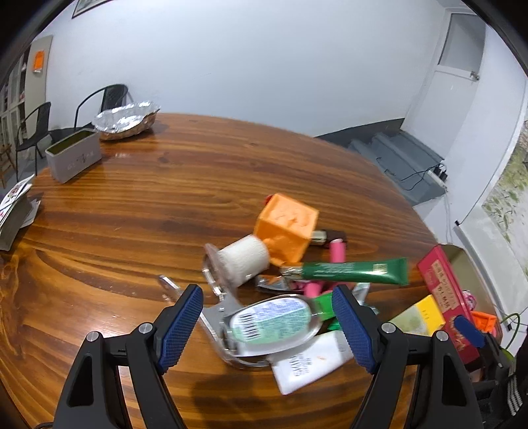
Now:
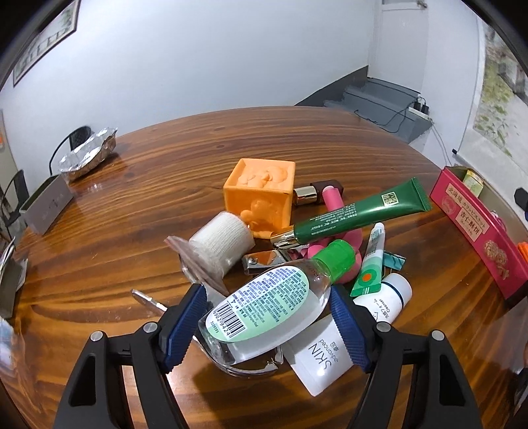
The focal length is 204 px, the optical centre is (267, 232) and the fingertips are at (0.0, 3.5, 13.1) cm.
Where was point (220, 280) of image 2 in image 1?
[235, 288]
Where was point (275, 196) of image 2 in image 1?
[296, 238]
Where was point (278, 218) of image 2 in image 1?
[292, 253]
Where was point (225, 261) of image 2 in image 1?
[244, 276]
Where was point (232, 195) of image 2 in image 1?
[263, 225]
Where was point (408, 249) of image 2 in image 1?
[383, 305]
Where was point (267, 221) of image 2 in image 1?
[282, 252]
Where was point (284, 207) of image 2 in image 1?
[300, 248]
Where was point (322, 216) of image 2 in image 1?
[326, 264]
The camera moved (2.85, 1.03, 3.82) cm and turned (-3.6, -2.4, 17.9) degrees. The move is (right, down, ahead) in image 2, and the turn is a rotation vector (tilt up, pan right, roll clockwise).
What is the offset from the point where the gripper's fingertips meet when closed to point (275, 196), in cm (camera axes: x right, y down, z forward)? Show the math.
Same point in image 1: (296, 238)
Lens distortion: small
Corrected for the turn = (296, 238) rotated by (3.6, 2.4, -17.9) degrees = (303, 215)
Disparity in x = 303 - 275 = 28 px
Pixels from centre = 303 - 267 = 36 px
Depth = (focal length * move right - pixels from centre * move ahead) / disparity = (204 * 2.85 - 36 * 3.82) / 28 = (581.4 - 137.52) / 28 = 443.88 / 28 = 15.9 cm
Right of the camera = (x - centre x) * depth / focal length = (275 - 267) * 15.9 / 204 = 0.6 cm
Down from the camera = (y - centre y) * depth / focal length = (196 - 232) * 15.9 / 204 = -2.8 cm
Offset = (right, down, depth) - fingertips = (0.6, -2.8, 15.9) - (0.0, 3.5, 13.1) = (0.6, -6.3, 2.8) cm
Would the fingertips close on that exact spot? no
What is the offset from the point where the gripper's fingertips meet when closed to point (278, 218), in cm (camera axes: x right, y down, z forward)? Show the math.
Same point in image 1: (292, 253)
Lens distortion: small
Corrected for the turn = (292, 253) rotated by (3.6, 2.4, -17.9) degrees = (304, 230)
Disparity in x = 304 - 278 = 26 px
Pixels from centre = 304 - 267 = 37 px
Depth = (focal length * move right - pixels from centre * move ahead) / disparity = (204 * 2.85 - 37 * 3.82) / 26 = (581.4 - 141.34) / 26 = 440.06 / 26 = 16.9 cm
Right of the camera = (x - centre x) * depth / focal length = (278 - 267) * 16.9 / 204 = 0.9 cm
Down from the camera = (y - centre y) * depth / focal length = (218 - 232) * 16.9 / 204 = -1.2 cm
Offset = (right, down, depth) - fingertips = (0.9, -1.2, 16.9) - (0.0, 3.5, 13.1) = (0.9, -4.7, 3.8) cm
Would the fingertips close on that exact spot? no
